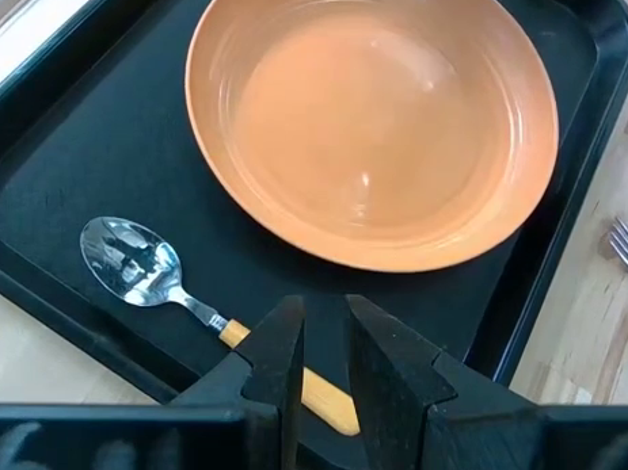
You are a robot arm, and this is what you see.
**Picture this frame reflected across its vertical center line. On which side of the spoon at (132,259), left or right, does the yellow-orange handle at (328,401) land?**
left

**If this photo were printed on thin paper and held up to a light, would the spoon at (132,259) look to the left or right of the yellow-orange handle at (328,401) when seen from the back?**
right

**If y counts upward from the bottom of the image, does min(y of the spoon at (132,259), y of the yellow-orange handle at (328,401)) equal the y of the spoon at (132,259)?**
no

